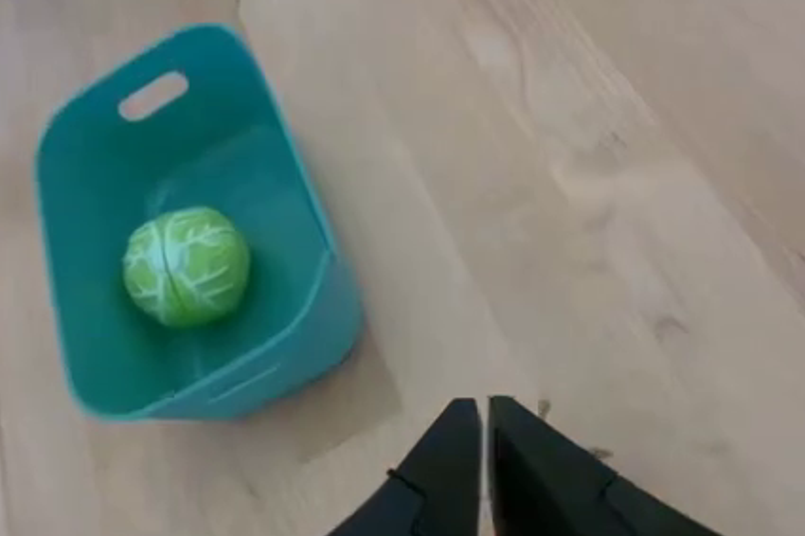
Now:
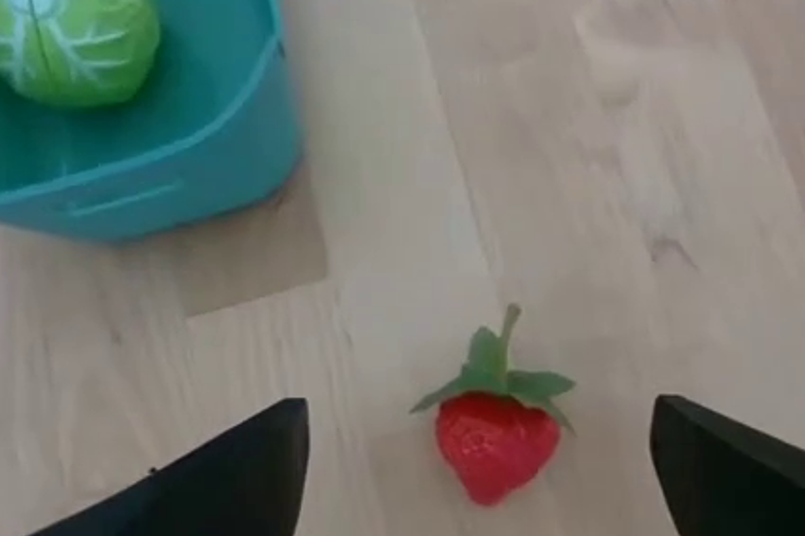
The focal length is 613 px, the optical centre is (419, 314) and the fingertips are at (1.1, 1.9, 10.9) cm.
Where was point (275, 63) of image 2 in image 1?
[330, 267]
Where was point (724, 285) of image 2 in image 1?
[723, 345]
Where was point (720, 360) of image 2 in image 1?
[736, 407]
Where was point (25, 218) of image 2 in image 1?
[181, 412]
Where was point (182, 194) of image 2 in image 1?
[283, 371]
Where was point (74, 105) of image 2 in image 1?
[198, 324]
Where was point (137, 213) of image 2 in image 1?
[254, 391]
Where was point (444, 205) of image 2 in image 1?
[480, 333]
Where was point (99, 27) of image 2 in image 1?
[211, 268]
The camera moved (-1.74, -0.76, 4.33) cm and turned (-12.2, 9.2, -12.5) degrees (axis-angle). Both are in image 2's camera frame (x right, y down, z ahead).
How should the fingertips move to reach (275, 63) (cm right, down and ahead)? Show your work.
In image 1: (330, 267)
Lens distortion: small
With the camera's turn undone = (330, 267) rotated by (12.2, -9.2, 12.5) degrees = (249, 96)
Disparity in y = 96 - 63 = 33 px
Pixels from centre = 96 - 314 = -218 px
Depth = (focal length * move down - pixels from centre * move ahead) / disparity = (613 * (-0.76) - (-218) * 4.33) / 33 = (-465.88 - (-943.94)) / 33 = 478.06 / 33 = 14.5 cm
Right of the camera = (x - centre x) * depth / focal length = (275 - 419) * 14.5 / 613 = -3.4 cm
Down from the camera = (y - centre y) * depth / focal length = (63 - 314) * 14.5 / 613 = -5.9 cm
Offset = (right, down, depth) - fingertips = (-3.4, -5.9, 14.5) - (1.1, 1.9, 10.9) = (-4.5, -7.8, 3.6) cm
Between the fingers? no
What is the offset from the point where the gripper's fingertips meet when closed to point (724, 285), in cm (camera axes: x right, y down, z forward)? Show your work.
In image 1: (723, 345)
Lens distortion: small
With the camera's turn undone = (723, 345) rotated by (12.2, -9.2, 12.5) degrees = (610, 268)
Disparity in x = 610 - 724 = -114 px
Pixels from centre = 610 - 419 = 191 px
Depth = (focal length * move right - pixels from centre * move ahead) / disparity = (613 * (-1.74) - 191 * 4.33) / (-114) = (-1066.62 - 827.03) / (-114) = -1893.65 / (-114) = 16.6 cm
Right of the camera = (x - centre x) * depth / focal length = (724 - 419) * 16.6 / 613 = 8.3 cm
Down from the camera = (y - centre y) * depth / focal length = (285 - 314) * 16.6 / 613 = -0.8 cm
Offset = (right, down, depth) - fingertips = (8.3, -0.8, 16.6) - (1.1, 1.9, 10.9) = (7.2, -2.7, 5.7) cm
Between the fingers? no
